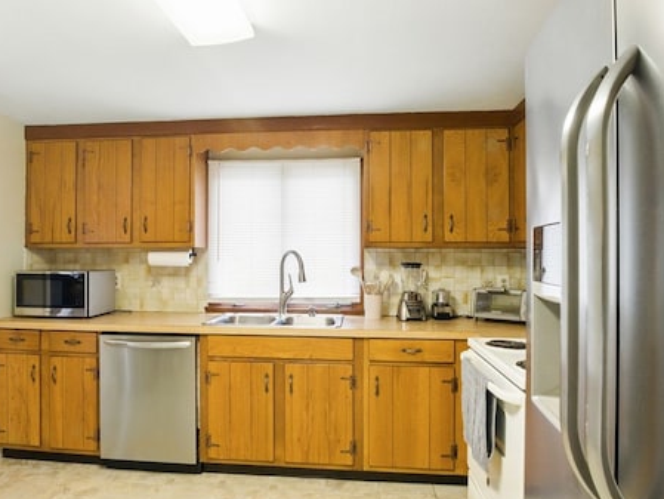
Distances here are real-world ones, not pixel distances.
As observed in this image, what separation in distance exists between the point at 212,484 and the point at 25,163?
265 centimetres

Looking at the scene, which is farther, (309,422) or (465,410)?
(309,422)

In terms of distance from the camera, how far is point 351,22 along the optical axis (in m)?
2.01

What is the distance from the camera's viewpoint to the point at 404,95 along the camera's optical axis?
2887 millimetres

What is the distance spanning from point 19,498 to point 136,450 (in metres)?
0.65

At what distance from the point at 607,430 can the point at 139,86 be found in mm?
2756

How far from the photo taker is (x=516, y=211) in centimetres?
314

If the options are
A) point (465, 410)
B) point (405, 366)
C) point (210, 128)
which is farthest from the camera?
point (210, 128)

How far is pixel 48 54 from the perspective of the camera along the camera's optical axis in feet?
7.22

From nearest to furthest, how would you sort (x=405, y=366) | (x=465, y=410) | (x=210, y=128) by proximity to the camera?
(x=465, y=410) → (x=405, y=366) → (x=210, y=128)

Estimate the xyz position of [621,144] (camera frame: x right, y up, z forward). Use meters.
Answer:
(0.36, 0.13, 0.62)

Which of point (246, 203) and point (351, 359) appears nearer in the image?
point (351, 359)

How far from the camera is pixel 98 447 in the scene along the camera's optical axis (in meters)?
2.85

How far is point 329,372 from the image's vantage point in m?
2.80

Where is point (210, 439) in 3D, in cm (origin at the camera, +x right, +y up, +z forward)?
(-75, -117, 280)

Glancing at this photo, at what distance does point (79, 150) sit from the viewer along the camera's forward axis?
331 cm

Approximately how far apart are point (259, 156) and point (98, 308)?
5.33ft

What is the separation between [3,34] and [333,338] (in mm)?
2245

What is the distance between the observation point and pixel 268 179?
11.7 feet

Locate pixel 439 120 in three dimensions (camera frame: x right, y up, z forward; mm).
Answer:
(701, 846, 3195)

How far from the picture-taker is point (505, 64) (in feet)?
8.13

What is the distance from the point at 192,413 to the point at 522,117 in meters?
2.75
